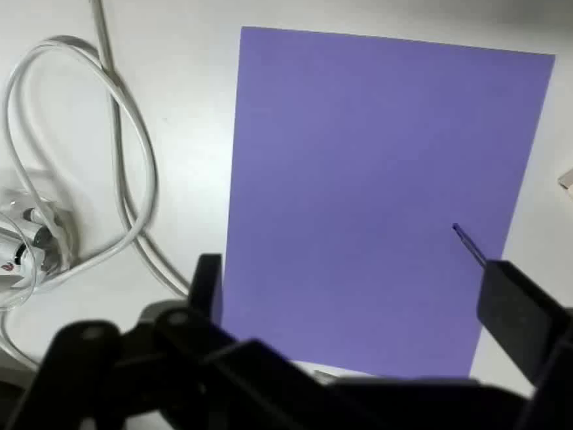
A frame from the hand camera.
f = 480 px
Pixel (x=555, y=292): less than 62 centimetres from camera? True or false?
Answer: true
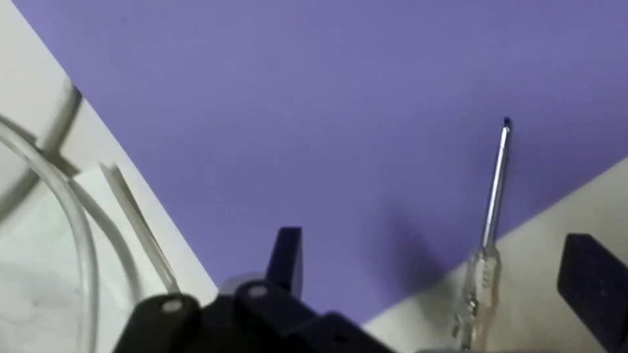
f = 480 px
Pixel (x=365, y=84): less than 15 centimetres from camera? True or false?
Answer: false
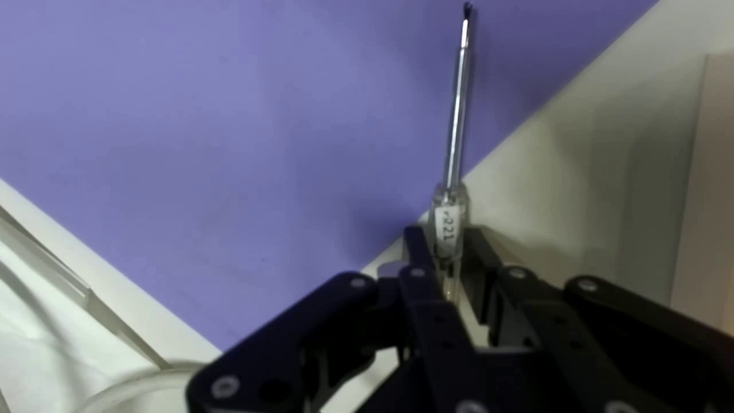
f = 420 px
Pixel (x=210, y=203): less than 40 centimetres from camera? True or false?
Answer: true
